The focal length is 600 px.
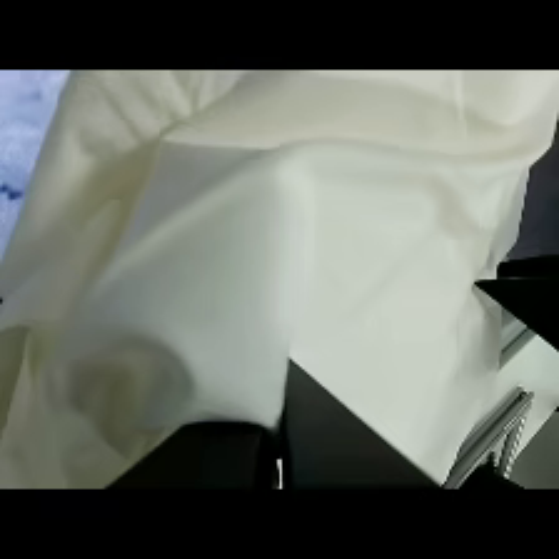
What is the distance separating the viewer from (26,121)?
0.623ft

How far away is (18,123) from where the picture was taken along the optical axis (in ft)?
0.616

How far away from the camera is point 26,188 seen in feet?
0.654

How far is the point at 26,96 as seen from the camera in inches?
7.32
